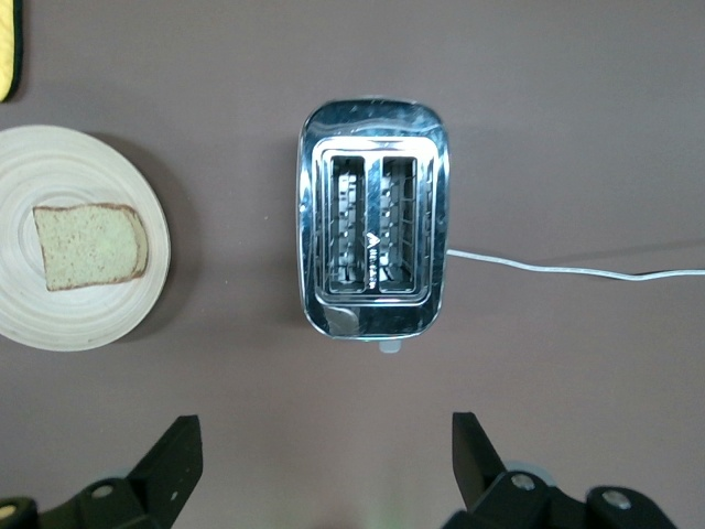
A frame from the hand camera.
how much deeper in the frame is the plate @ column 77, row 319 than the spot at column 383, row 331
(Unit: mm) Tell me briefly. I'd say 138 millimetres.
distance from camera to the spot at column 181, row 475? (Unit: mm) Tell me briefly. 133 millimetres, roughly.
Can you tell if the spot at column 296, row 478 is closer to the camera than the spot at column 386, row 146? Write 1 for yes and 0 for no. 0
Tell me the distance from the viewpoint to the spot at column 339, row 355. (Unit: mm) Tell me briefly. 645 millimetres from the camera.
Kindly provide the distance between the spot at column 339, row 355 and the plate @ column 77, row 319. (Unit: mm) Tell me briefly. Around 376 millimetres.
